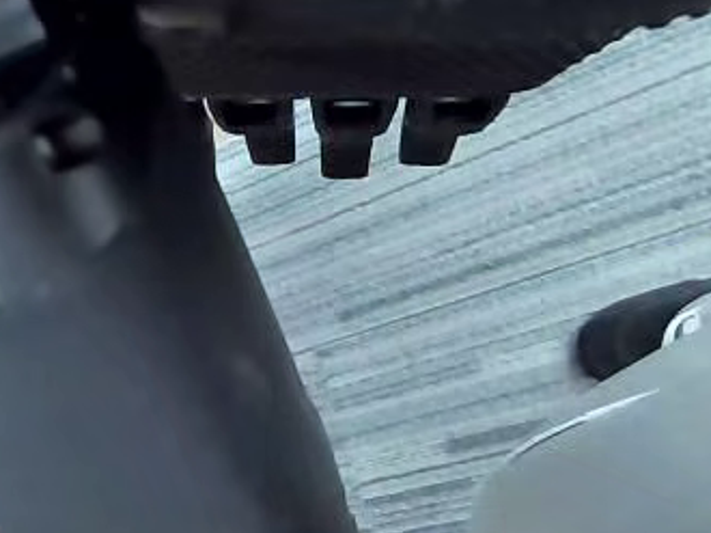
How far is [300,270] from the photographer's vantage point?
25.37 inches

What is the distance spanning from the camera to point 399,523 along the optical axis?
604 millimetres

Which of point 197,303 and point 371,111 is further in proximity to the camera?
point 371,111

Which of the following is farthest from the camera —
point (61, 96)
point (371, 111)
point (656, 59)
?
point (656, 59)

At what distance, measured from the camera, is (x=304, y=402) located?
0.216 ft

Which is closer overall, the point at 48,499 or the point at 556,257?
the point at 48,499

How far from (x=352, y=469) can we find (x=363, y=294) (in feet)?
0.552

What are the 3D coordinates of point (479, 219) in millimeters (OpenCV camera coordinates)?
(109, -43, 599)

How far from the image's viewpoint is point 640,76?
569mm

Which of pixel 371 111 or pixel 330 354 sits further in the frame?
pixel 330 354

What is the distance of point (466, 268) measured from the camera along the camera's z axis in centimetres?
59.9

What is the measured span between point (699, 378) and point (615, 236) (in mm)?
400

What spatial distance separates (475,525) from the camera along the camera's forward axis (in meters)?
0.120

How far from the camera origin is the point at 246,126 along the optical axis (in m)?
0.119

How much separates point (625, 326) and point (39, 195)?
1.832 feet

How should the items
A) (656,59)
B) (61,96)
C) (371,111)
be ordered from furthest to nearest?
(656,59) > (371,111) > (61,96)

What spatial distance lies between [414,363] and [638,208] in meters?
0.227

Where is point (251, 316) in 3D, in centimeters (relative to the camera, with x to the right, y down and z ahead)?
(-0.9, 0.4, 5.7)

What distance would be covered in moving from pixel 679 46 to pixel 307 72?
585 mm

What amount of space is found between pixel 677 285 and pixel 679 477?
0.476 metres

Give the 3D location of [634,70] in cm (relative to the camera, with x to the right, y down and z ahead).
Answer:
(22.7, -16.1, 57.1)

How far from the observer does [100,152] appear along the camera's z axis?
4.5cm

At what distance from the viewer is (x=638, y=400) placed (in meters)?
0.148
